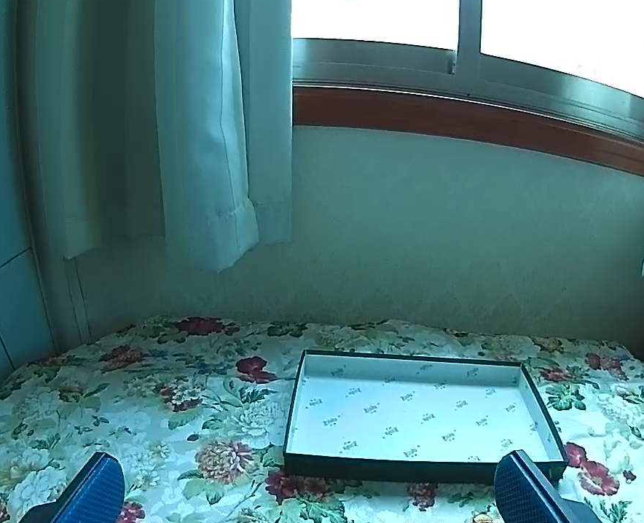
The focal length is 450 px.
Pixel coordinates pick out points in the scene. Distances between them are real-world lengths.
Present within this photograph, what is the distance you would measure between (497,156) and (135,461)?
76.0 centimetres

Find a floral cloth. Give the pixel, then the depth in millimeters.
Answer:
[136, 416], 529 millimeters

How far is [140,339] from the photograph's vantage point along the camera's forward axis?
747mm

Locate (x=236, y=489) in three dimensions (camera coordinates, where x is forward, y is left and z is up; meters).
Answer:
(0.428, 0.092, -0.241)

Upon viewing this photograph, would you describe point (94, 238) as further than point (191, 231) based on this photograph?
Yes

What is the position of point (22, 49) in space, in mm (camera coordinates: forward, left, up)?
(624, 533, 417)

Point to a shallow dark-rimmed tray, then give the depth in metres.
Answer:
(533, 398), 0.554 metres

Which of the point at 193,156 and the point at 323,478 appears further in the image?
the point at 193,156

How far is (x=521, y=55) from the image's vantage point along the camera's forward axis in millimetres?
820

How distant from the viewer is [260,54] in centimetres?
62.0

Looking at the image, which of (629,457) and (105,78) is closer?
(629,457)

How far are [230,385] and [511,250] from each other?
58.3 cm

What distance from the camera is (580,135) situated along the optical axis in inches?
29.18

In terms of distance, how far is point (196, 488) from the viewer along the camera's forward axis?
0.425 meters

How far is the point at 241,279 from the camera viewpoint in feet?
2.797

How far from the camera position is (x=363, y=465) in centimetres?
43.7

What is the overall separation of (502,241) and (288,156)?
0.433 metres

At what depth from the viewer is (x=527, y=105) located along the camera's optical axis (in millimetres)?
820

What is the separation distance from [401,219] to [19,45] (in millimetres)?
796
